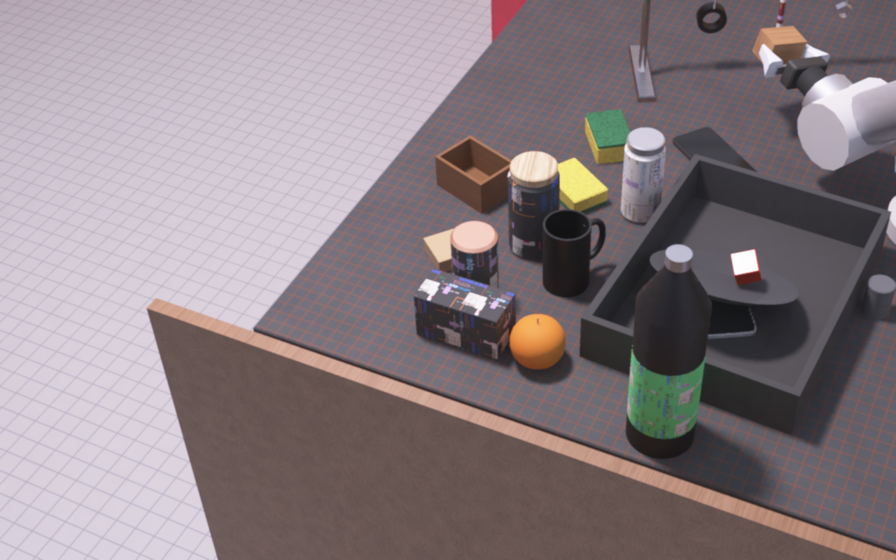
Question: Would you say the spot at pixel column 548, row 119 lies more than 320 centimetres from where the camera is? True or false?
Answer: False.

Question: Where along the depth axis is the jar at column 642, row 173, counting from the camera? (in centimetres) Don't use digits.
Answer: One hundred eighty-nine centimetres.

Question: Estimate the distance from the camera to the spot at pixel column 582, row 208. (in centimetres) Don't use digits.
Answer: One hundred ninety-eight centimetres.

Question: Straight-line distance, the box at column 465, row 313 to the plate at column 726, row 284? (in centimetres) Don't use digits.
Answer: Thirty-eight centimetres.

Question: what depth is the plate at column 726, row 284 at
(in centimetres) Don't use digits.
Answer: One hundred eighty centimetres.

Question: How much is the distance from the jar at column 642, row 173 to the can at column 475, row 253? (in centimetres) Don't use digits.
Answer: Thirty-one centimetres.

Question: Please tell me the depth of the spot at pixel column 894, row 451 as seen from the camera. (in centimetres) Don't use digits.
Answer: One hundred sixty-two centimetres.

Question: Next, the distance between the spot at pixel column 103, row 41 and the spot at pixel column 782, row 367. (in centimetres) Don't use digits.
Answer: Two hundred eighty-eight centimetres.

